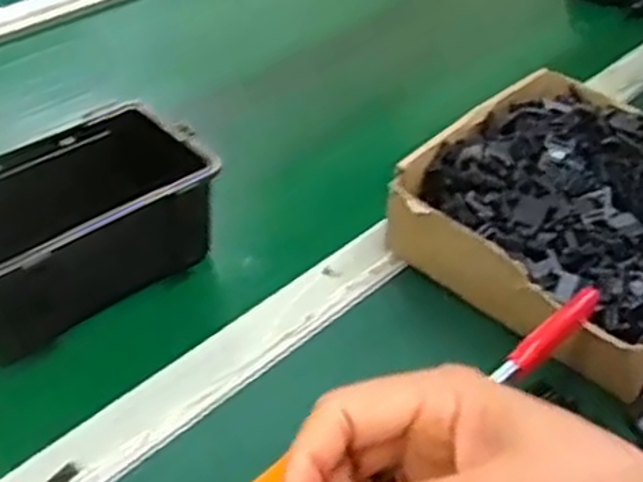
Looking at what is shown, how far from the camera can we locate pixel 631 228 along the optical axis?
581mm

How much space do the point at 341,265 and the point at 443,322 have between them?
3.16 inches

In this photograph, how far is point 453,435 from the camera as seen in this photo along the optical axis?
305 millimetres

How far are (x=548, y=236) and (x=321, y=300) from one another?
0.152m

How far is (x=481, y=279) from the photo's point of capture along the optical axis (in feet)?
1.838

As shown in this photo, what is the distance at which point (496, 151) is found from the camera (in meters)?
0.605

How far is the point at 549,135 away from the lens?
61.5cm

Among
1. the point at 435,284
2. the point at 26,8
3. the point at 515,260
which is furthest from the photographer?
the point at 26,8

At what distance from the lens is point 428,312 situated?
59.8 cm

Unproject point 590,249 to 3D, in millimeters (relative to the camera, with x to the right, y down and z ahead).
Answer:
(171, 5, 560)

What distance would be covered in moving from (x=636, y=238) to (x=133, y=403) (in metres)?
0.334

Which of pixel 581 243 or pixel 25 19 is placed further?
pixel 25 19

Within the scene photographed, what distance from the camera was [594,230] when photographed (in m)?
0.572

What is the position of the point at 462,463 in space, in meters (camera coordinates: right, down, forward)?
(0.048, 0.075, 0.304)

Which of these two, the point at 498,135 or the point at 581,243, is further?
the point at 498,135

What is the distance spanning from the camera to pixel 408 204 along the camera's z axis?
57.0 cm

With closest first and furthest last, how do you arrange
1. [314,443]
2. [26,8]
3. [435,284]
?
[314,443]
[435,284]
[26,8]

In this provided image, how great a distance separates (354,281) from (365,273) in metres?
0.011

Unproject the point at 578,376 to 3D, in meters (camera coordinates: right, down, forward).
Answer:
(0.161, 0.085, 0.556)

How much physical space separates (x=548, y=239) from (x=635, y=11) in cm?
49.9

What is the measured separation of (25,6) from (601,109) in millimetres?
571

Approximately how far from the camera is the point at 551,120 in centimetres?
63.6
